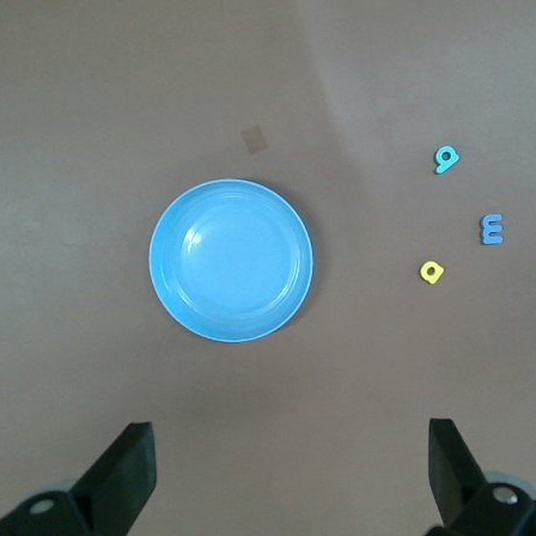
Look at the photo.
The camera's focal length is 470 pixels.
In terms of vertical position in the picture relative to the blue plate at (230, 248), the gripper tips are further down.
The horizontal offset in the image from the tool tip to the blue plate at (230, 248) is 106 mm left.
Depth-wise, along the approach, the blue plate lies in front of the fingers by 416 mm.
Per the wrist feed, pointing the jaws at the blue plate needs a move up.
